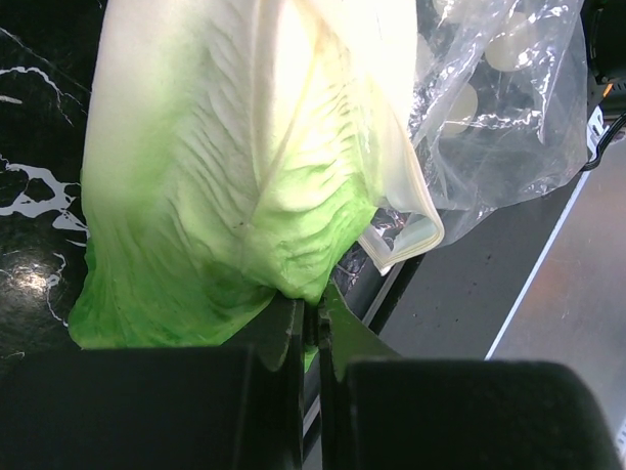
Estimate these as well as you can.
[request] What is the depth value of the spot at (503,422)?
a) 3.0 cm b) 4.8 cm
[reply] a
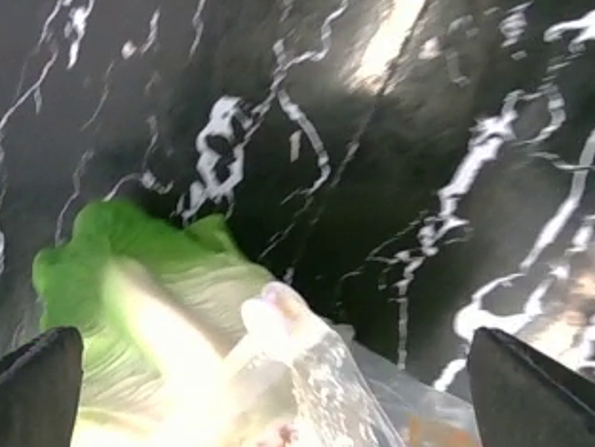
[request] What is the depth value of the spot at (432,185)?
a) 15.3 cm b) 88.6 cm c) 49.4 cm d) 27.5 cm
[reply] d
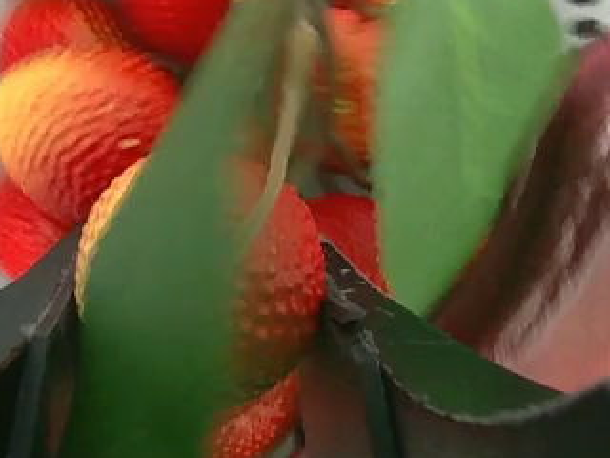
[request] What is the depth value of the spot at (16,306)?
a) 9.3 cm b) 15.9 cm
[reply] a
